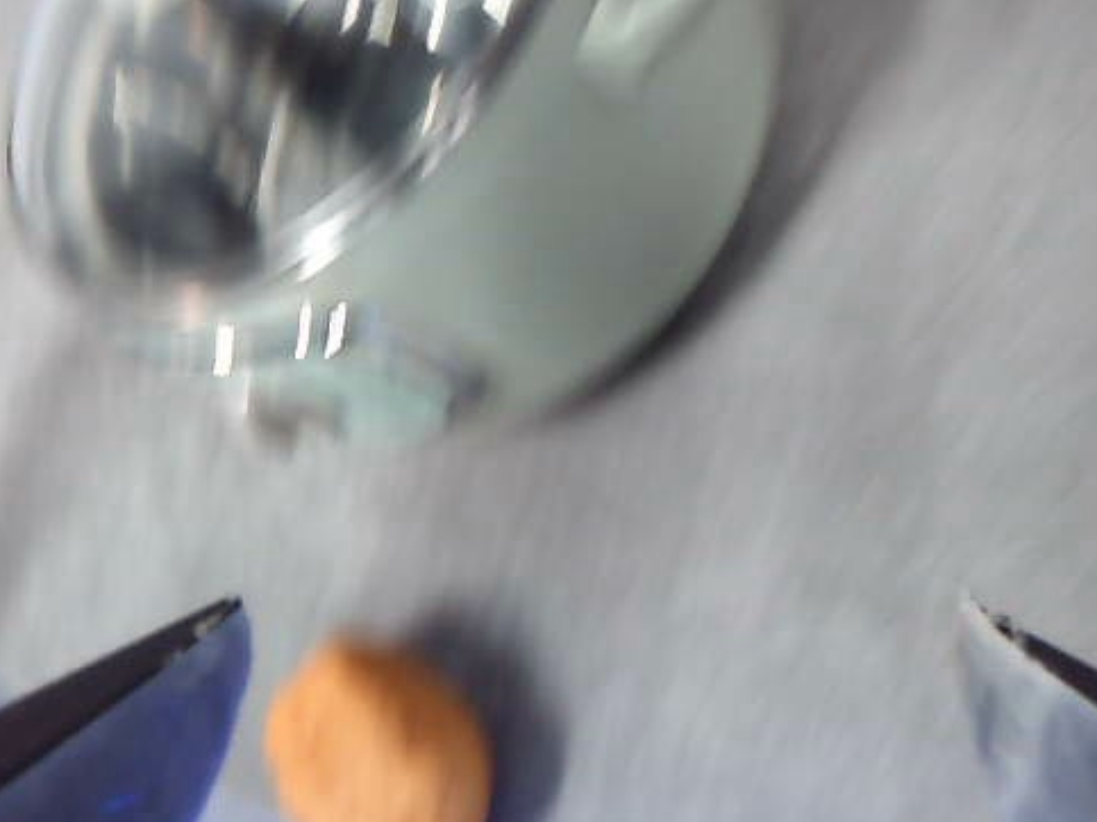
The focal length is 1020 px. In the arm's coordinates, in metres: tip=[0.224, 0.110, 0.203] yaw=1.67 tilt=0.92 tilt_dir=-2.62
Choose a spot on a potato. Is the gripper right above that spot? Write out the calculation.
Potato: at (380, 759)
Spot straight below the gripper: (962, 808)
Gap right in the image ≈ -0.162 m
Gap up in the image ≈ 0.016 m
Image right, in the arm's axes = (cos(yaw), sin(yaw)) = (cos(1.67), sin(1.67)) = (-0.099, 0.995)
Image up, in the arm's axes = (-sin(yaw), cos(yaw)) = (-0.995, -0.099)
Move = gap right * image right + gap up * image up = -0.162 * (-0.099, 0.995) + 0.016 * (-0.995, -0.099) = (0.000, -0.163) m
New position = tip + move = (0.224, 0.110) + (0.000, -0.163) = (0.224, -0.053) m
Distance to move = sqrt(0.000^2 + (-0.163)^2) = 0.163 m
Lined up (within 0.02 m)? 0.163 >= 0.02, so no
